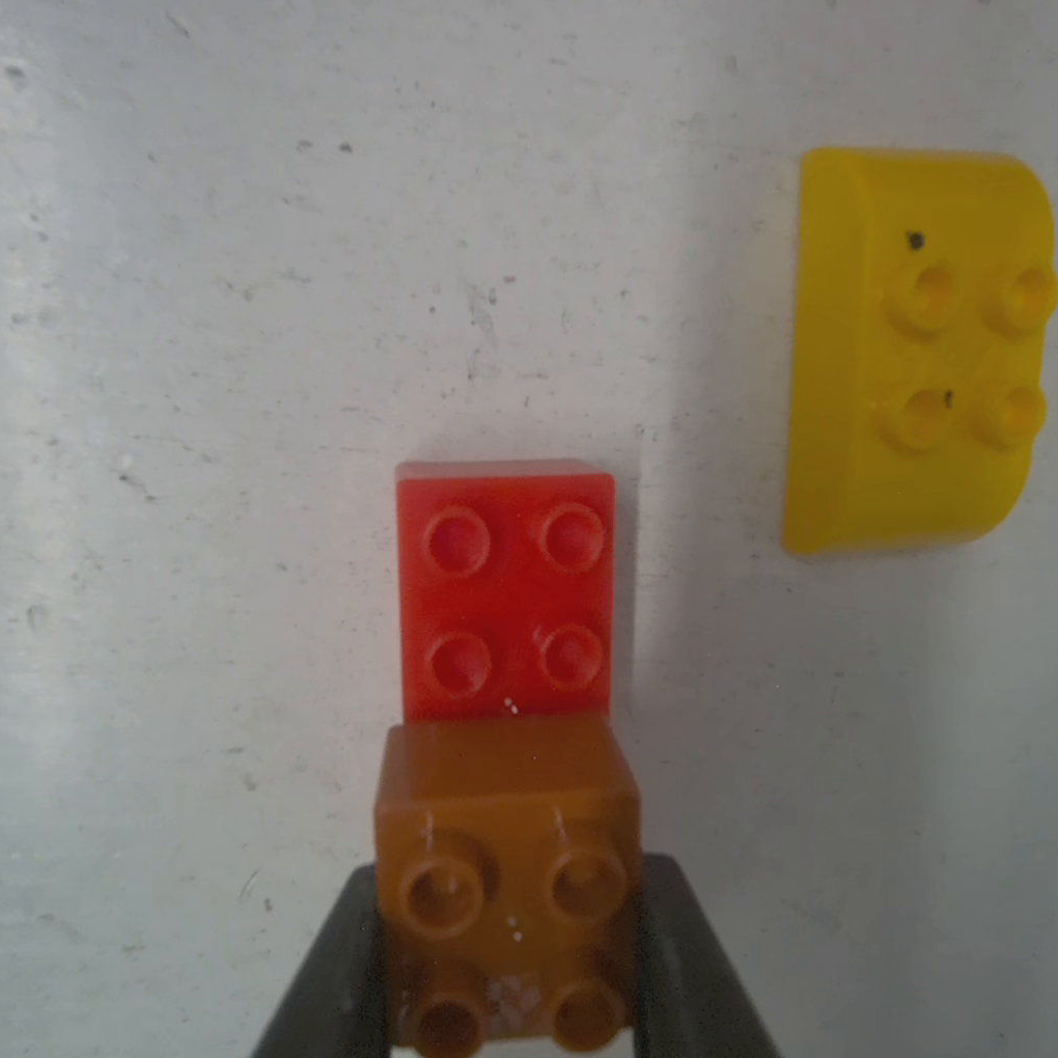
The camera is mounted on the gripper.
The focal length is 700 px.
Input: To pass between the loose yellow brick @ (x=919, y=354) and the brown brick @ (x=508, y=880) without going around either, which side of the brown brick @ (x=508, y=880) should the fingers skim past, right or left?
Output: right
Input: Along the image's horizontal, which way should someone push the loose yellow brick @ (x=919, y=354) to move it toward the long red brick @ (x=508, y=590), right or left?
Output: left
Input: Which is nearer to bumping into the top border of the picture: the long red brick @ (x=508, y=590) or the loose yellow brick @ (x=919, y=354)?
Output: the loose yellow brick
